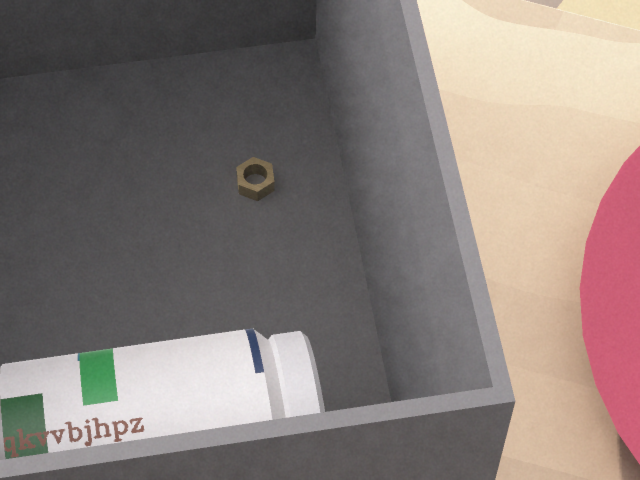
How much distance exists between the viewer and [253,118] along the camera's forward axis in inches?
32.79

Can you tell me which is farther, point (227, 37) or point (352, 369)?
point (227, 37)

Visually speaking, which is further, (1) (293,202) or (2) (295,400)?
(1) (293,202)

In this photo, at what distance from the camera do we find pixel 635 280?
30.71 inches

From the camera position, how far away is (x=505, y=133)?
0.83m

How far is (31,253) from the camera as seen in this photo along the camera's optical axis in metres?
0.80

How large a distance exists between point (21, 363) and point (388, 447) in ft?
0.66

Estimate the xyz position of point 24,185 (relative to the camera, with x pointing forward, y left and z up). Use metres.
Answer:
(0.813, 0.132, 0.024)

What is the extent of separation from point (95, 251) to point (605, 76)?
0.25 m

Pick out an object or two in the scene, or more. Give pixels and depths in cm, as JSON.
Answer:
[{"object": "nut", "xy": [252, 169], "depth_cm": 81.4}]

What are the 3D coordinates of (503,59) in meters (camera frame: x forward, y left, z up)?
(0.856, -0.086, 0.085)

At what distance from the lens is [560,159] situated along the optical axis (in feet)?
2.72

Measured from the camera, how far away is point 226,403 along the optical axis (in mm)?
663

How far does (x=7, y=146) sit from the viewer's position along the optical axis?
823 mm

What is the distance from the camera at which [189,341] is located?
692 millimetres

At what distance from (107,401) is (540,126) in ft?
0.90

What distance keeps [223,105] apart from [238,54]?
0.03 m

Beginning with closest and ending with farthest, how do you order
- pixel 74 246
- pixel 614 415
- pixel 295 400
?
pixel 295 400 → pixel 614 415 → pixel 74 246
